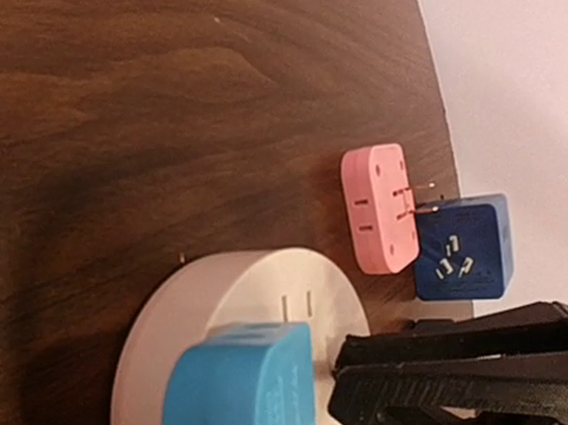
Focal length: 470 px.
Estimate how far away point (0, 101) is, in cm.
9.9
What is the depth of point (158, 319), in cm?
11.7
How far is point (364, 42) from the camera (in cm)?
26.5
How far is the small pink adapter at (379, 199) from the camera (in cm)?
23.1
